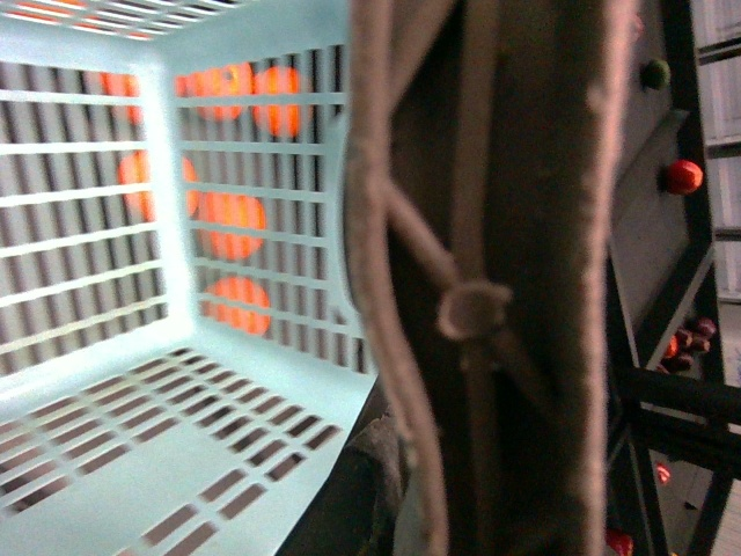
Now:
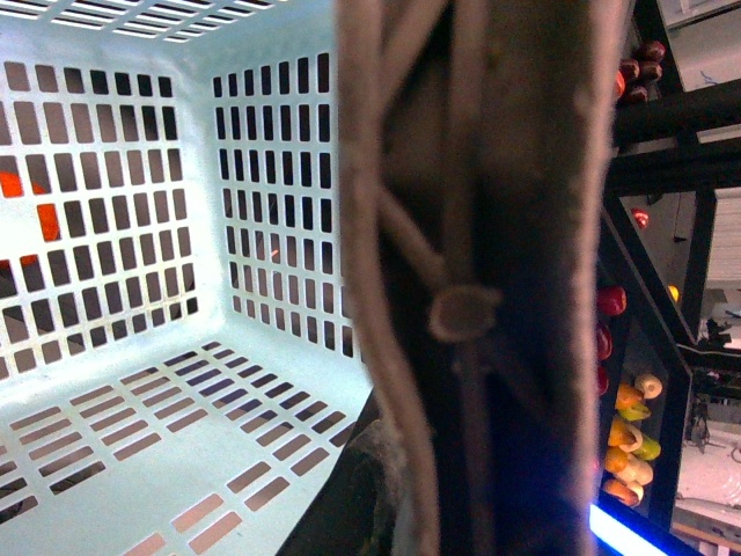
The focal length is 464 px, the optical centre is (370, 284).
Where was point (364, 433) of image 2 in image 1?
on the gripper
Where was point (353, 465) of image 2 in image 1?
on the gripper
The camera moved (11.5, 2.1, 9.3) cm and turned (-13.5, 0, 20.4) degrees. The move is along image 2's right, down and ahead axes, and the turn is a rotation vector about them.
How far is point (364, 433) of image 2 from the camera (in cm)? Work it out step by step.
Match in image 1: it moves with the camera, so can't triangulate
Depth by eye ≈ 8.6 cm
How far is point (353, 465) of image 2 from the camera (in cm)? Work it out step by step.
Match in image 1: it moves with the camera, so can't triangulate
Depth by eye ≈ 8.2 cm
